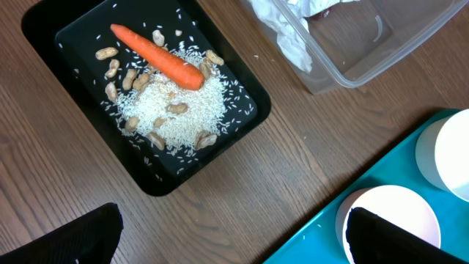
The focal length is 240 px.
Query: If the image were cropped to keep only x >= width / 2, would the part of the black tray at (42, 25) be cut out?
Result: yes
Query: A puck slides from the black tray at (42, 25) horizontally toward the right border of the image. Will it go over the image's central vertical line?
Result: yes
